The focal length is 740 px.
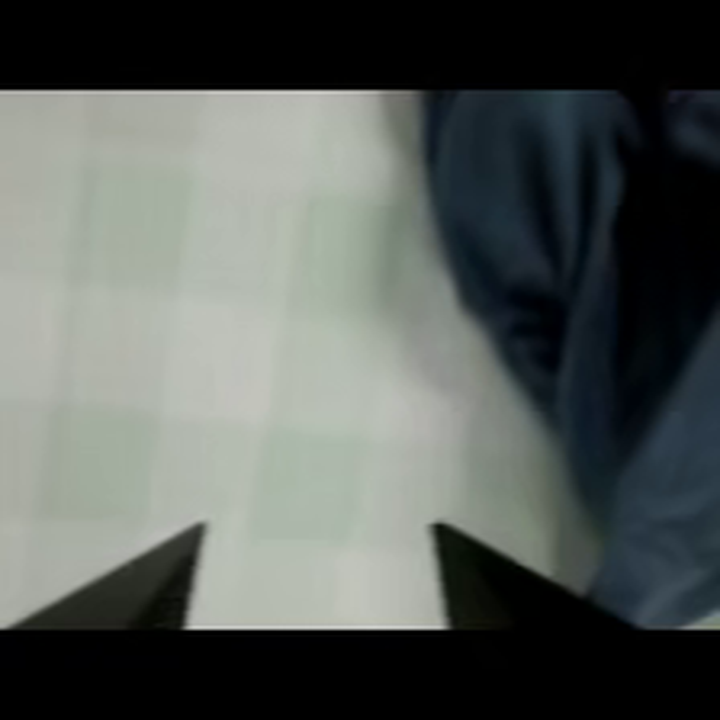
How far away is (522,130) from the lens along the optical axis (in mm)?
278

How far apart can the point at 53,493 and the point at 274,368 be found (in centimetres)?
9.8

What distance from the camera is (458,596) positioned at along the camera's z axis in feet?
0.578

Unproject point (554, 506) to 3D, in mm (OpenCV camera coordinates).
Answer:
(102, 45, 312)

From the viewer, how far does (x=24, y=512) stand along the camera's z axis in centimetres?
28.3

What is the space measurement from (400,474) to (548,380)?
0.071m

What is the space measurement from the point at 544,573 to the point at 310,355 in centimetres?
13.8

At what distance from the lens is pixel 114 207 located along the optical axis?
0.273 m

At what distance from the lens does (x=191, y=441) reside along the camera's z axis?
288 mm

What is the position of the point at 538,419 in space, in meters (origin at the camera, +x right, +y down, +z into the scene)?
(0.094, 0.008, 0.307)

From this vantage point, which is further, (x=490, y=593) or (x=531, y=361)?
(x=531, y=361)

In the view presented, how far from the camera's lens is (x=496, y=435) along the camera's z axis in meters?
0.305

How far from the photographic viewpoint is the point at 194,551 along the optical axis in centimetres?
18.3

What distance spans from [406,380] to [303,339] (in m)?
0.045

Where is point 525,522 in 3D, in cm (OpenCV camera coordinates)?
(9.0, 5.2, 31.1)

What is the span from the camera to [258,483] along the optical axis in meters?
0.294

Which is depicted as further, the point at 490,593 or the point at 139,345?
the point at 139,345

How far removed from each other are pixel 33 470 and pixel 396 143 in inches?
7.37

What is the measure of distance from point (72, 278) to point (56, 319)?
1.7 centimetres

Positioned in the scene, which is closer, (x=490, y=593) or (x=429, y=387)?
(x=490, y=593)

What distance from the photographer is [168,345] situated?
0.282m
